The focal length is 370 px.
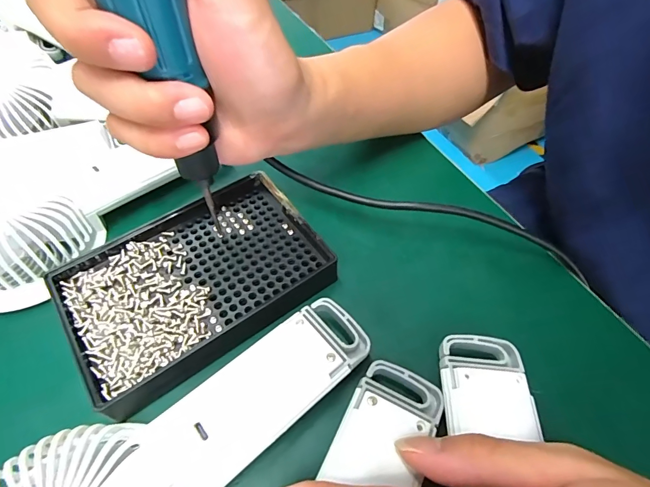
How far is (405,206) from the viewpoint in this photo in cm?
23.2

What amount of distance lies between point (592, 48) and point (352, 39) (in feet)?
5.83

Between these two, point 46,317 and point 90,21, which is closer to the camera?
point 90,21

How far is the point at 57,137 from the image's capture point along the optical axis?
0.27 metres

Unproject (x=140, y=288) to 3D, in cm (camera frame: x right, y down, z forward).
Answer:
(-10.3, 2.5, 20.9)

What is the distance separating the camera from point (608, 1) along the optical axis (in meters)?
0.21

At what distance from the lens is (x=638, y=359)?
0.676 ft

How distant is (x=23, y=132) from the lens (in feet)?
0.86

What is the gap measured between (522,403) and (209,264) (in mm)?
175

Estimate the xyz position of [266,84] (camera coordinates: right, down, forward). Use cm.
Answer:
(-2.5, -6.8, 16.0)

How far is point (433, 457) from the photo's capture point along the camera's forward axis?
5.51 inches

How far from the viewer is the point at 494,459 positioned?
0.13 metres

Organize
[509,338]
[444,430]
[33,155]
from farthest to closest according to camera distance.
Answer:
[33,155]
[509,338]
[444,430]

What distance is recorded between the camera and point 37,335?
0.21 m

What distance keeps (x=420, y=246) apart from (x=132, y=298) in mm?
176

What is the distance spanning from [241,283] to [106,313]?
0.07 m

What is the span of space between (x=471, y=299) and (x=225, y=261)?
15.0 cm

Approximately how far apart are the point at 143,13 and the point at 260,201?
0.430 feet

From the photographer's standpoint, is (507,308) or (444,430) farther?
(507,308)

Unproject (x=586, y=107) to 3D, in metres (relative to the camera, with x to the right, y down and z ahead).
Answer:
(0.165, -0.086, 0.235)

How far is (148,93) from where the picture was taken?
0.14 metres

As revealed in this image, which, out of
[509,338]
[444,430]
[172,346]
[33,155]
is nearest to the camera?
[444,430]

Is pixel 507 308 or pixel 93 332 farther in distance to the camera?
pixel 507 308
